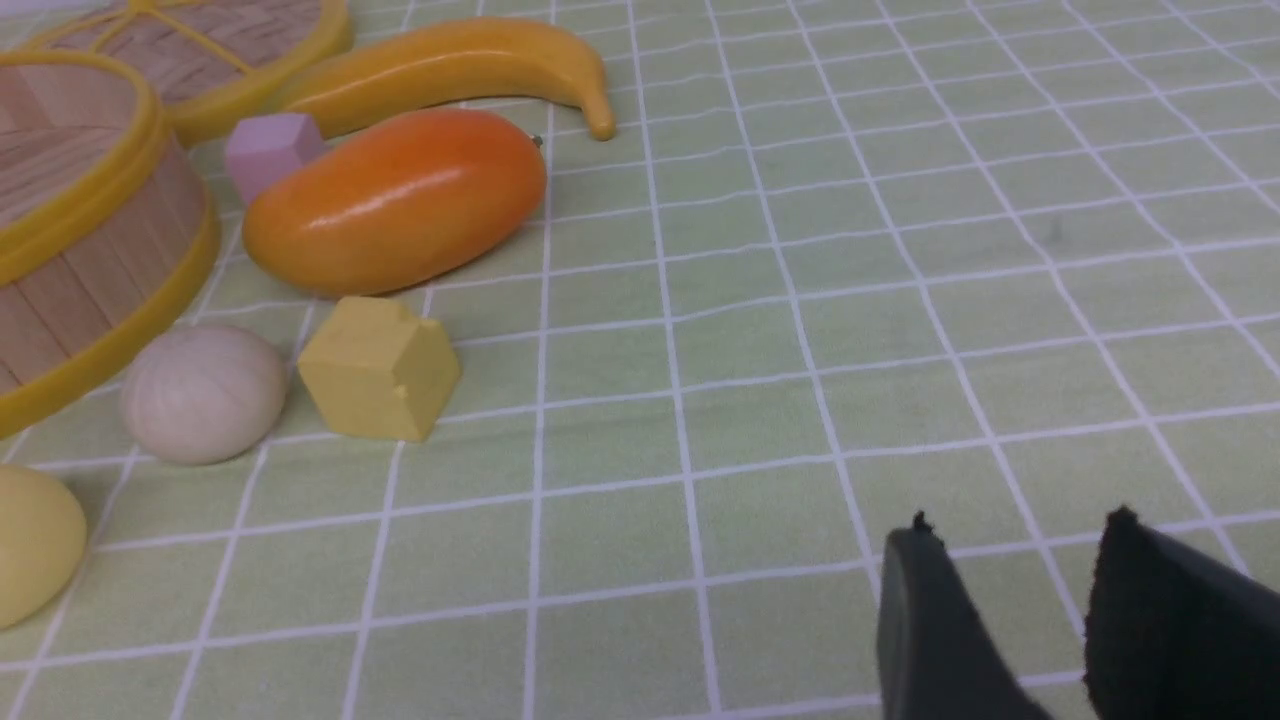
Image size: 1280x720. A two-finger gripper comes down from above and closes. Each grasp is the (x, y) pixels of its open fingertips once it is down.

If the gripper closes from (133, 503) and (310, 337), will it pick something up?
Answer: Yes

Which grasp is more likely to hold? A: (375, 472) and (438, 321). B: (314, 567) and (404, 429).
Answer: A

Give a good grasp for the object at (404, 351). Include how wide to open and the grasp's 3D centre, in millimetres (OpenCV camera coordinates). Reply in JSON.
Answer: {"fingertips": [[386, 454], [466, 343]], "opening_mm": 54, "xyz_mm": [-78, 6, 305]}

